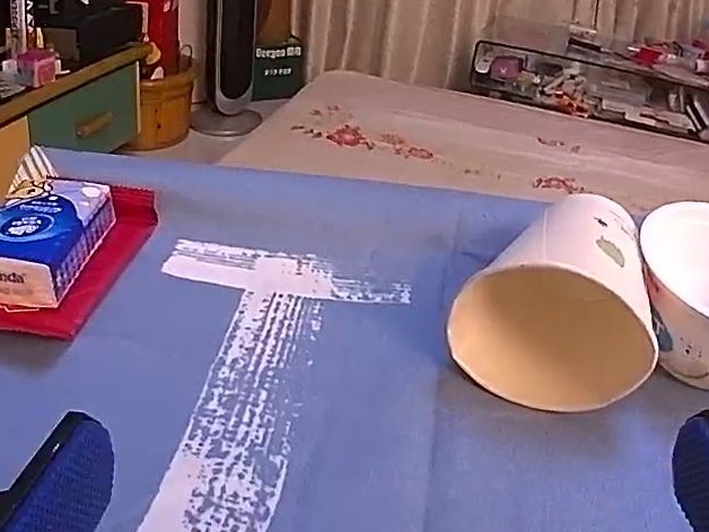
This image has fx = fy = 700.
If someone looks at a mirrored copy of this photo, which side, left or right, should they search for the paper cup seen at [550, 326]? -> left
Someone sharing the camera's viewpoint is told to glance toward the paper cup. With 12 o'clock straight ahead, should they glance nearer 9 o'clock or 3 o'clock? -> 3 o'clock
